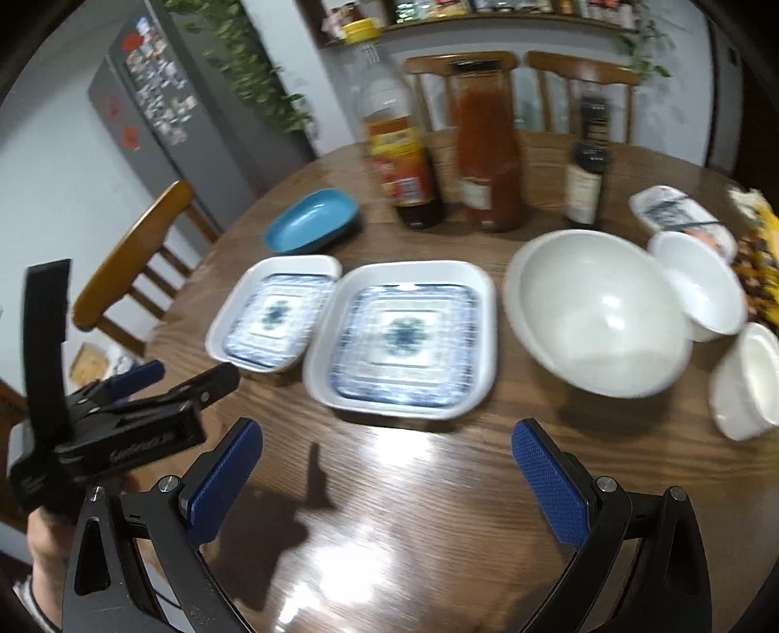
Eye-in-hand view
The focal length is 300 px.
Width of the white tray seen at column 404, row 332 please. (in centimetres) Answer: 16.0 cm
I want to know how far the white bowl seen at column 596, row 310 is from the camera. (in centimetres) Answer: 21.0 cm
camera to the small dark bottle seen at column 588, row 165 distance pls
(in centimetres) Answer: 20.3 cm
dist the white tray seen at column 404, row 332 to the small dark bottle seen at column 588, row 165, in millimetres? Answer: 242 mm
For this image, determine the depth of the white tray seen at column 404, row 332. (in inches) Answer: 10.3 in
